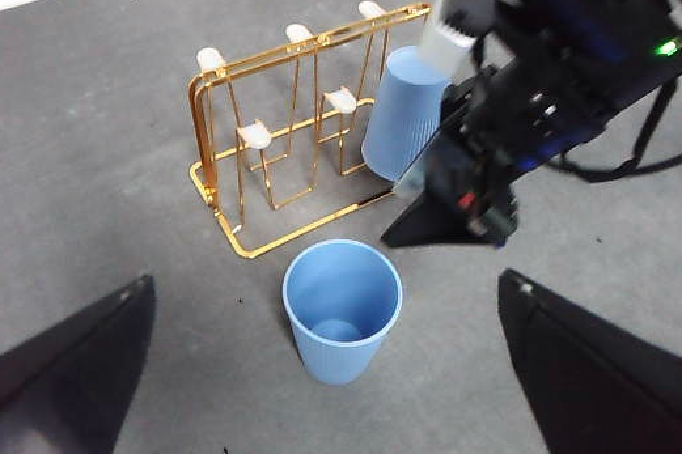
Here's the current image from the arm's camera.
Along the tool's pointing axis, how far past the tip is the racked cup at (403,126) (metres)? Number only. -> 0.400
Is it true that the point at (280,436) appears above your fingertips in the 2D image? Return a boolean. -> False
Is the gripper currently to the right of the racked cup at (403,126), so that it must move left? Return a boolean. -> False
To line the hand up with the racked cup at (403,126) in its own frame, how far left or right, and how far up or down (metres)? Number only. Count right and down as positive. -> [0.068, 0.076]
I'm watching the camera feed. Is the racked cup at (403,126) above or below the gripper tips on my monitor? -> Above
